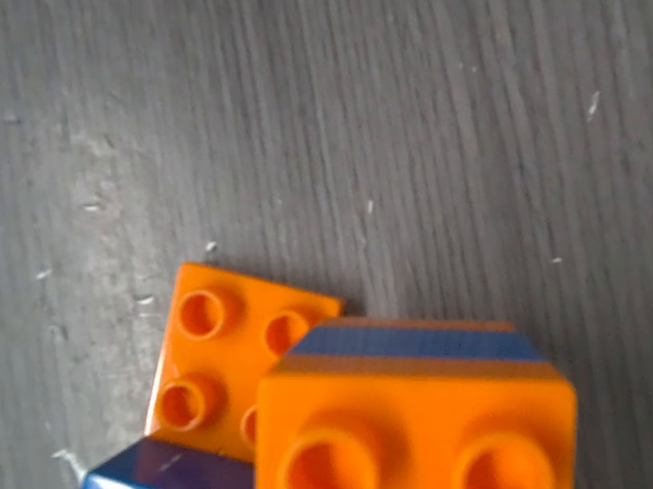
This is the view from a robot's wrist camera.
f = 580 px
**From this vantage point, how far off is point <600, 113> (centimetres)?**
11.0 cm

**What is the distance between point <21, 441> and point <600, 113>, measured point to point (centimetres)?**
13.4 cm

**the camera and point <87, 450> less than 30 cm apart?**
Yes

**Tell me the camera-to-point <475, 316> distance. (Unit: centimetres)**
11.4 cm

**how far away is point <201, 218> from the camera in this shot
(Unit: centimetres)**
12.6 cm

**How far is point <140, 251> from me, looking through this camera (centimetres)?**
12.8 cm

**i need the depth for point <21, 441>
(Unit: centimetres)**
13.1 cm

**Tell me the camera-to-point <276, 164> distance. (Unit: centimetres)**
12.3 cm

